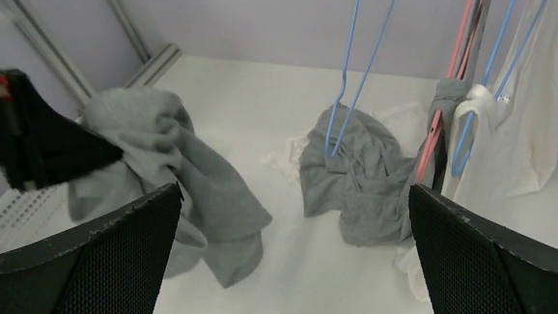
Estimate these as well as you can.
Input: tcp to the grey knit garment at x=145, y=121 along the approach axis, how far
Report lengths in centimeters. Tell me briefly.
Output: I'd say 15.9 cm.
Input: For alignment with the grey knit garment at x=145, y=121, what lateral step should the arm take (centimeters)? Tell me briefly.
Output: It's 14.2 cm left.
